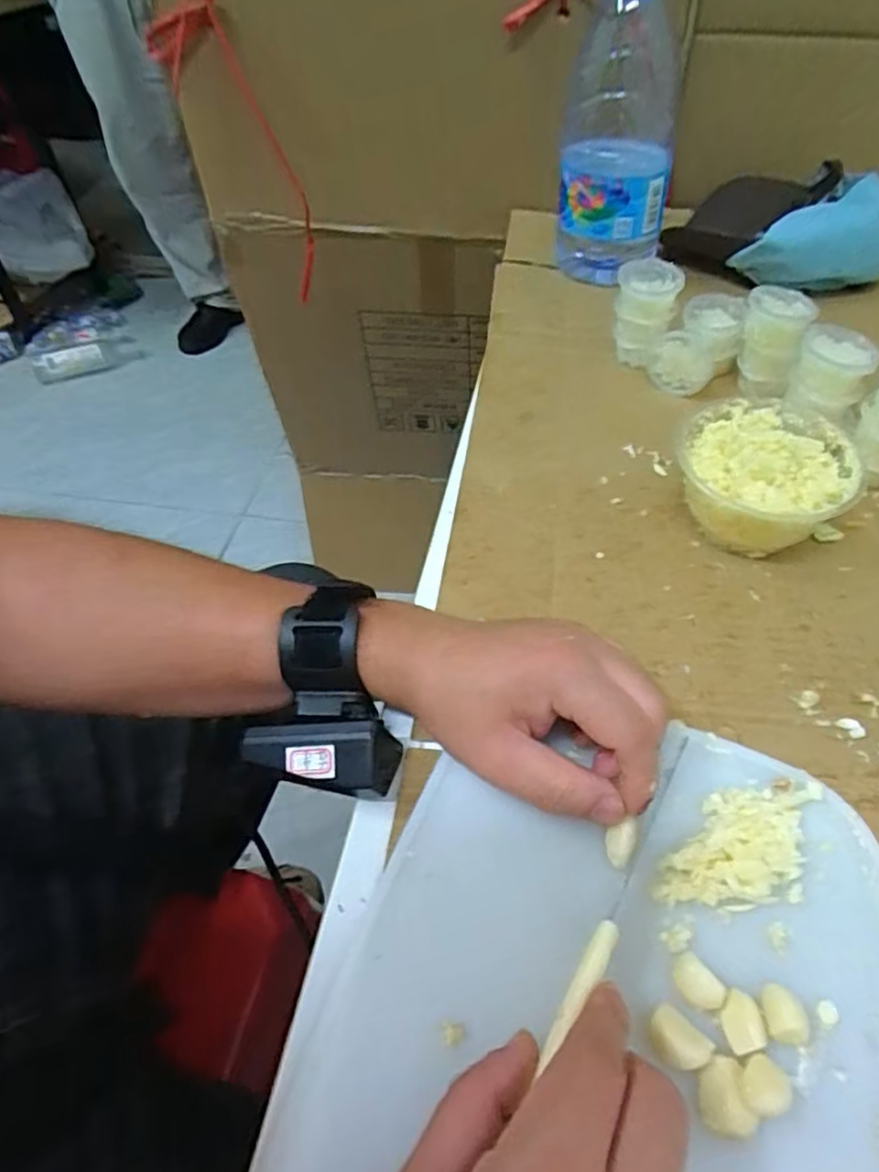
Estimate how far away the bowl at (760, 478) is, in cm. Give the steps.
Edges: (680, 475), (863, 475)
True size ≈ 11.6 cm
Size in pixels = 863 - 680 = 183 px
Focal length ≈ 660 px
Depth = focal length · true size / size in pixels = 660 · 11.6 / 183 = 41.8 cm
